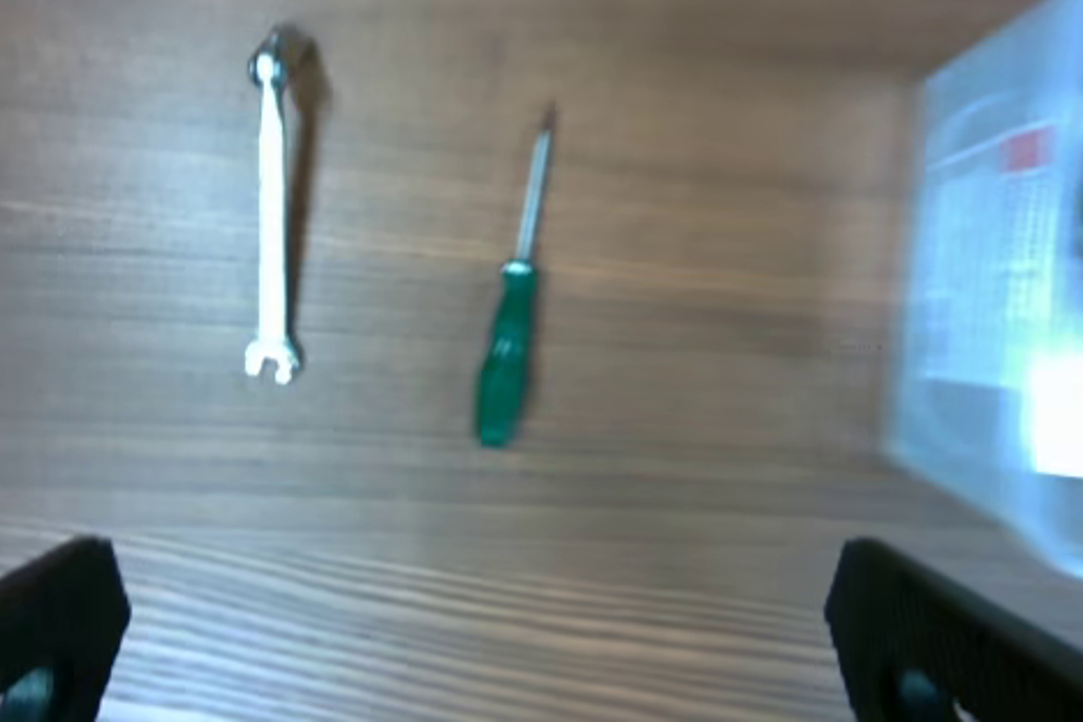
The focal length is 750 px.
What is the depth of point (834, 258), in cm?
30.4
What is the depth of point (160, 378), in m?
0.31
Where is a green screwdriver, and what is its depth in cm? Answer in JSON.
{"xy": [505, 366], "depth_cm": 29.2}
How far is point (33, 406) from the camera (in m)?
0.31
